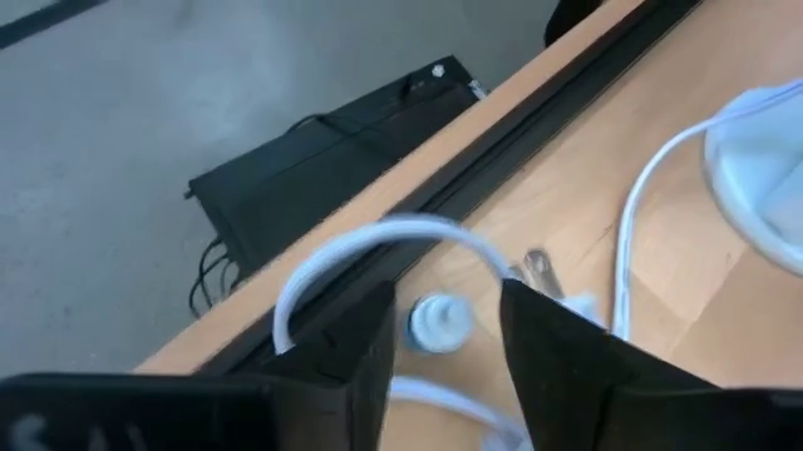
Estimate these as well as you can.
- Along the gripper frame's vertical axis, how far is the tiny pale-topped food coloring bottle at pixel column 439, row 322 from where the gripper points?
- down: 29 millimeters
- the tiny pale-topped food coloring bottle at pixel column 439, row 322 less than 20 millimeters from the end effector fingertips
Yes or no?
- no
